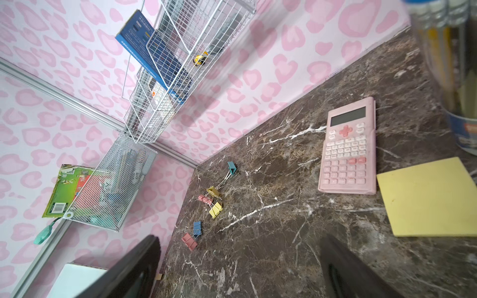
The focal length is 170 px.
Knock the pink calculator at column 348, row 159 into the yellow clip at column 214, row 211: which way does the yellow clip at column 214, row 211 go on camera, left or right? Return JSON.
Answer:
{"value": "left"}
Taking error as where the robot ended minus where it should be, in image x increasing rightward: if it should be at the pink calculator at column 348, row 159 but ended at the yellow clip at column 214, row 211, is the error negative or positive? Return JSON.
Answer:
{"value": "negative"}
